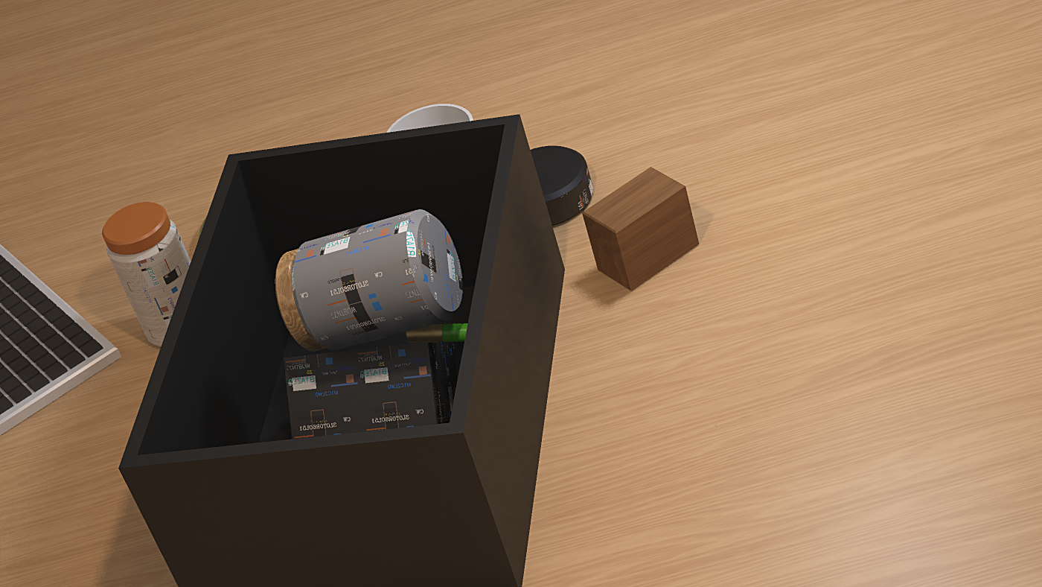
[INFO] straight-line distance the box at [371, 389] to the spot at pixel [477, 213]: 22 centimeters
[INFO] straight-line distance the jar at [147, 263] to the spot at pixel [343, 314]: 30 centimeters
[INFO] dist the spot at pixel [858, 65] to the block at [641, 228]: 34 centimeters
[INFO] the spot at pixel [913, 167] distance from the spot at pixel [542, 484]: 46 centimeters
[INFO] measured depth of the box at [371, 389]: 164 centimeters
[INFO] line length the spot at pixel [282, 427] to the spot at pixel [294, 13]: 69 centimeters
